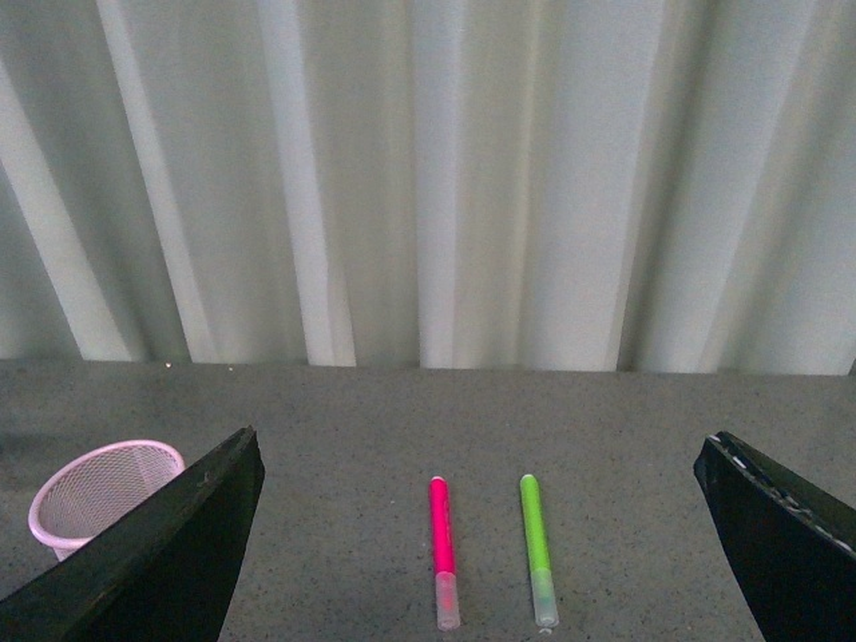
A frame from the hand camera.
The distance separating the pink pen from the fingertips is 37 centimeters.
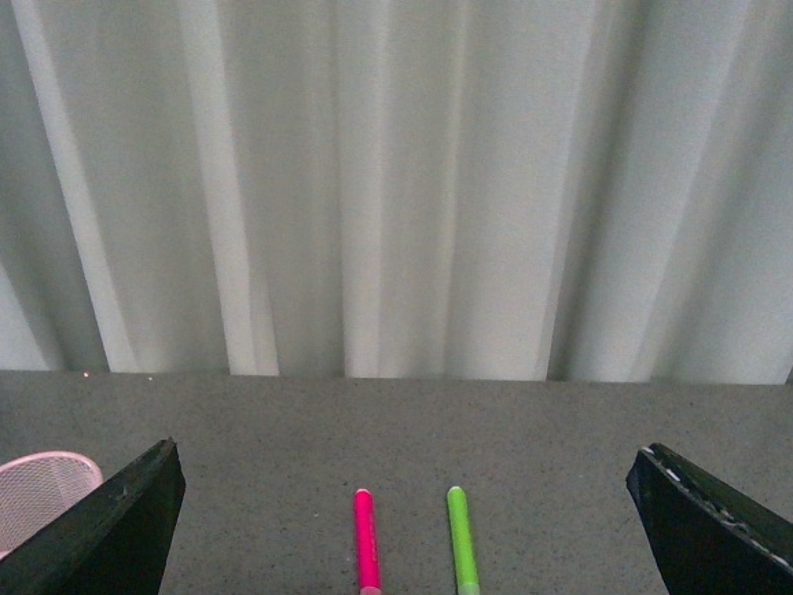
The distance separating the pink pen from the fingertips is 38 centimeters.
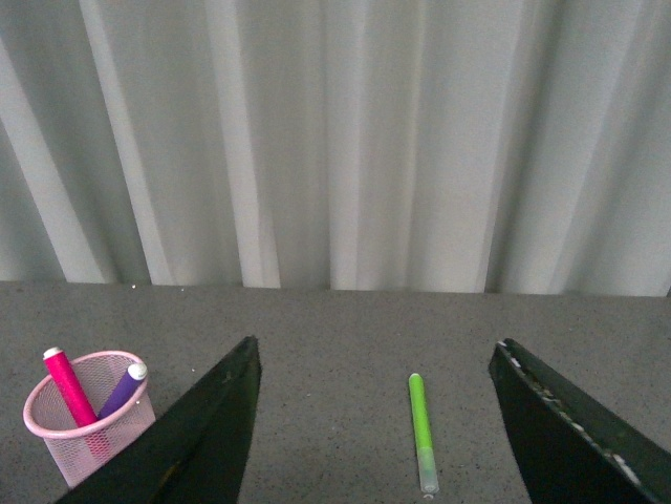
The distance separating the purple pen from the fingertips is 29 centimeters.
